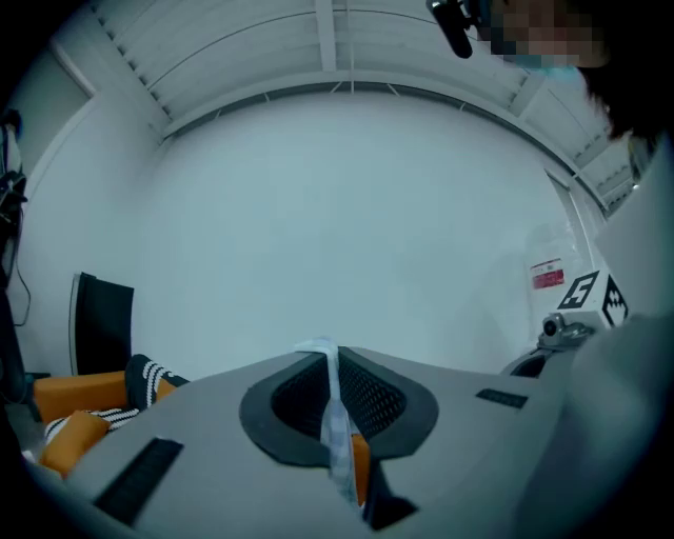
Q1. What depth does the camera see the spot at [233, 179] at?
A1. 69.3 cm

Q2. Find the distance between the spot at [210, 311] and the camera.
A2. 54.1 cm

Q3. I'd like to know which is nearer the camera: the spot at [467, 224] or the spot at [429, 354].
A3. the spot at [429, 354]

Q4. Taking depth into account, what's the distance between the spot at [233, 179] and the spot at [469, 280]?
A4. 118.2 cm

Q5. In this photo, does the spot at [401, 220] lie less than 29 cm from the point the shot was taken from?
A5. nope

